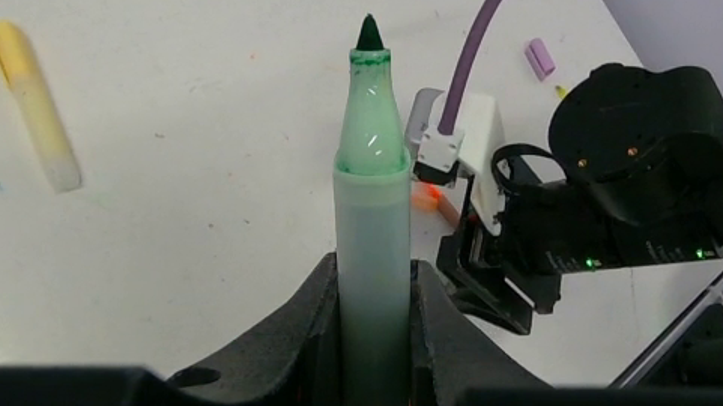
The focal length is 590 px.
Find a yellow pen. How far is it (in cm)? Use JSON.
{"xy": [9, 42], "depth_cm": 37.7}
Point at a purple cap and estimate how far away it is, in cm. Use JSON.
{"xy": [537, 54], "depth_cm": 64.5}
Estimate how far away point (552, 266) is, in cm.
34.6
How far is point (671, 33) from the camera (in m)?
0.77
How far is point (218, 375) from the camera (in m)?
0.08
